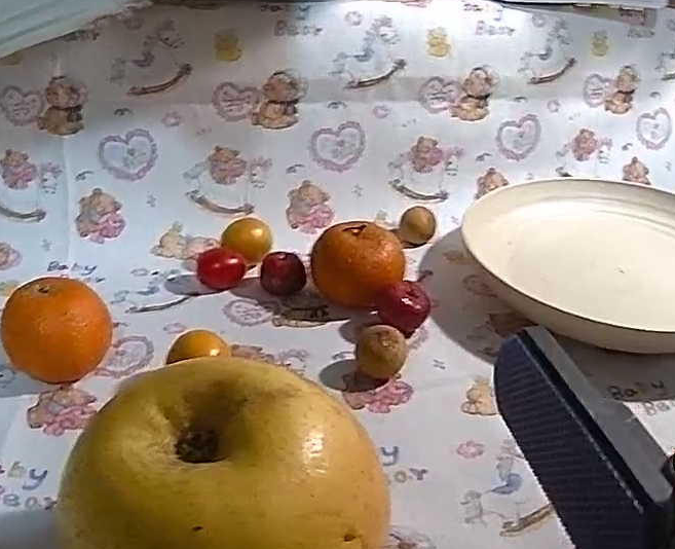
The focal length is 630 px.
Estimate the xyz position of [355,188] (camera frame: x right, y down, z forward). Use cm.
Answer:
(1.2, -5.5, 41.0)

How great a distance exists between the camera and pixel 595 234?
1.254ft

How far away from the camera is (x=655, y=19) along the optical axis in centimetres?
41.2

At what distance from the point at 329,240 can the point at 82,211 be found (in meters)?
0.162

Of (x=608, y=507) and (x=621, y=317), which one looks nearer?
(x=608, y=507)

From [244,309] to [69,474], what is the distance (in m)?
0.190

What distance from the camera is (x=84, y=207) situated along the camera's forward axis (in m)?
0.368

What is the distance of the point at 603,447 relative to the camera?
0.271 feet

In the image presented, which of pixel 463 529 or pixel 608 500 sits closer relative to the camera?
pixel 608 500

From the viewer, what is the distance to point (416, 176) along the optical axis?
418mm

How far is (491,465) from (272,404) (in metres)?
0.120

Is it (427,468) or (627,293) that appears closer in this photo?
(427,468)

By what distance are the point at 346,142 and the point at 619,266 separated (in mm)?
189

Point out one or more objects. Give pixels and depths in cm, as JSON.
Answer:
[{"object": "cream plate", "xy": [614, 262], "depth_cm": 35.6}, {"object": "big yellow fruit", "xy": [222, 507], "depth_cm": 12.6}]

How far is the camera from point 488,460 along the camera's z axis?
23.4cm

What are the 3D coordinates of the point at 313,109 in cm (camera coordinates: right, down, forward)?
(-1.4, -10.1, 38.1)

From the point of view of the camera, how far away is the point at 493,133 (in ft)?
1.376

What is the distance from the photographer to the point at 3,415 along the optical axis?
0.236 metres
